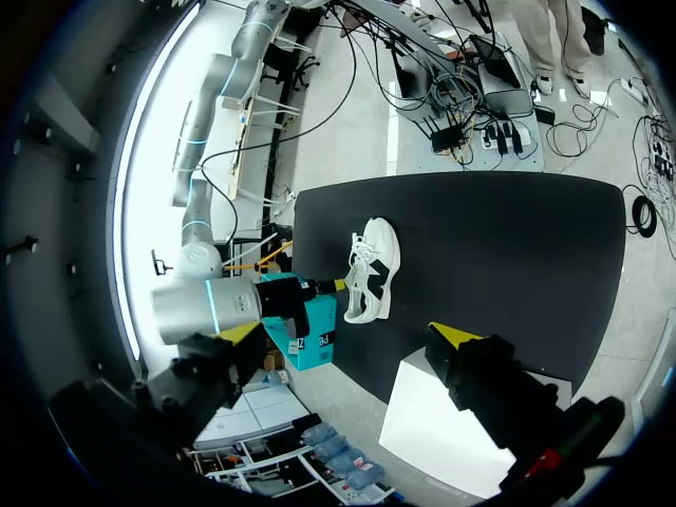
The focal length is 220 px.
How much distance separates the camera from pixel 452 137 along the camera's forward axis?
3.291 ft

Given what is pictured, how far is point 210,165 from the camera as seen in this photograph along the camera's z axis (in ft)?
9.201

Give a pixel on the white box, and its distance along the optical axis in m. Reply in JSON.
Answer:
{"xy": [445, 427], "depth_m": 0.291}

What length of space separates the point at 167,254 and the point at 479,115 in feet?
12.591

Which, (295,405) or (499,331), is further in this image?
(295,405)

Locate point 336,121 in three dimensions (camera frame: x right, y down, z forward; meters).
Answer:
(-0.068, -1.339, 2.090)

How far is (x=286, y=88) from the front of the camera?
10.534ft

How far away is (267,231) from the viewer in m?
3.183

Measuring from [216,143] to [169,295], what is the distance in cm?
350.5

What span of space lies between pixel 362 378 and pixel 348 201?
62.4 centimetres

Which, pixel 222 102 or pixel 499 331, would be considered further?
pixel 222 102

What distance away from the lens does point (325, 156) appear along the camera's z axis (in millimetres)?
2248

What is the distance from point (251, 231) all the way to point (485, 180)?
3496 millimetres

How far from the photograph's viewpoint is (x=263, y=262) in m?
2.748

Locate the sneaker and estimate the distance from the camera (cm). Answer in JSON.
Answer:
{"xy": [371, 270], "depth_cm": 54.8}

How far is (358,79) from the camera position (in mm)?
1789

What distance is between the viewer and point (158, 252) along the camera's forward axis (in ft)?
8.140

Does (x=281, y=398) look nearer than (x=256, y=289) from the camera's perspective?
No

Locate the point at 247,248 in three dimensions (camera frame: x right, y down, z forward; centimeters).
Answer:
(-151.0, 0.5, 331.3)
